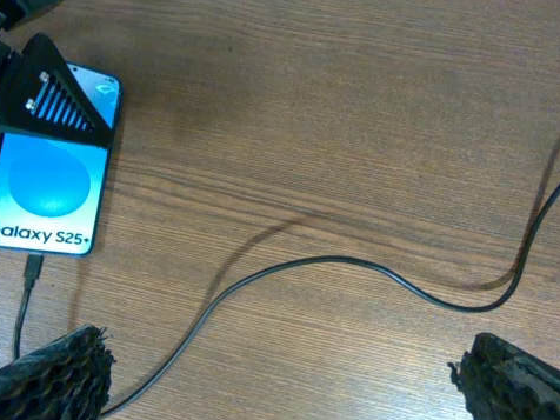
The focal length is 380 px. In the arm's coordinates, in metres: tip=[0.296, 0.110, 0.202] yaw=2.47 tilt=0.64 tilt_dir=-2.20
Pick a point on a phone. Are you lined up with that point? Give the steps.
Phone: at (40, 217)
Spot straight below the gripper: (297, 310)
Offset right in the picture ≈ -0.207 m
Offset up in the picture ≈ 0.071 m
Picture right, in the arm's axes = (cos(yaw), sin(yaw)) = (cos(2.47), sin(2.47)) = (-0.783, 0.622)
Picture up, in the arm's axes = (-sin(yaw), cos(yaw)) = (-0.622, -0.783)
Move = offset right × picture right + offset up × picture up = -0.207 × (-0.783, 0.622) + 0.071 × (-0.622, -0.783) = (0.118, -0.184) m
Goal = tip + move = (0.296, 0.110) + (0.118, -0.184) = (0.414, -0.074) m
Distance to move = √(0.118² + (-0.184)²) = 0.219 m
Lined up (within 0.02 m)? 0.219 ≥ 0.02, so no
